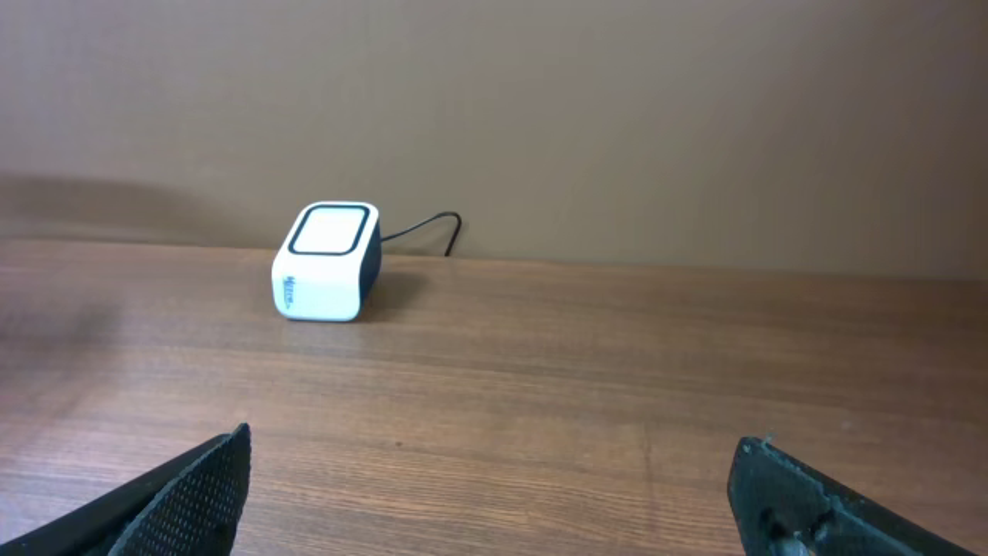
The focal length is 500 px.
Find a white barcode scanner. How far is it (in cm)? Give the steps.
Pixel: (328, 261)
Edges: (275, 261), (380, 261)
Span in pixels = 380 - 275 = 105 px
True span ≈ 10.4 cm
Depth = focal length × true span / span in pixels = 500 × 10.4 / 105 = 49.5 cm
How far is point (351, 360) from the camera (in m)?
0.439
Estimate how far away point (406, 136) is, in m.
0.582
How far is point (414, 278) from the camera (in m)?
0.585
